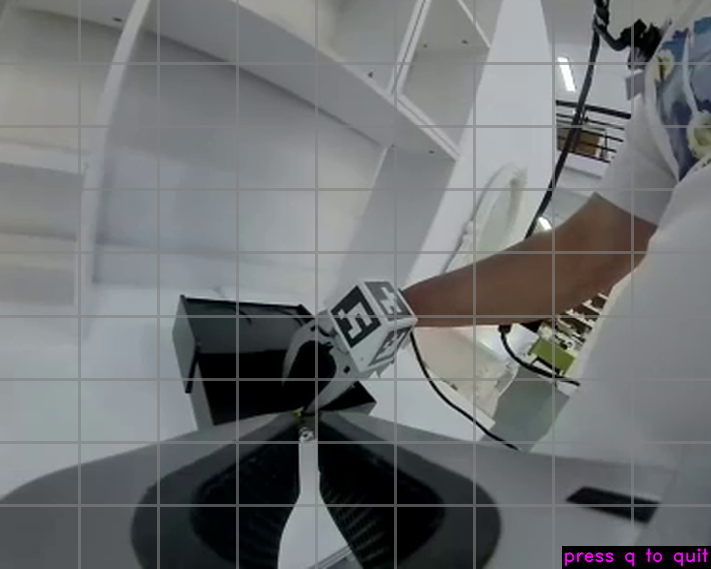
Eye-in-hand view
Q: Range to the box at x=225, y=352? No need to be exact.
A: 13 inches.
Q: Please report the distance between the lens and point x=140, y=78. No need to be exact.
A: 14 inches.
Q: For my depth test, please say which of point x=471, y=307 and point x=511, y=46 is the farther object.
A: Point x=511, y=46.
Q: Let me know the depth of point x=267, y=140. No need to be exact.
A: 22 inches.
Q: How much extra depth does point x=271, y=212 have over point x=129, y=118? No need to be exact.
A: 11 inches.
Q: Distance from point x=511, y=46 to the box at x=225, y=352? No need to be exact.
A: 57 inches.
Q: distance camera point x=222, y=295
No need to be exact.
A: 24 inches.
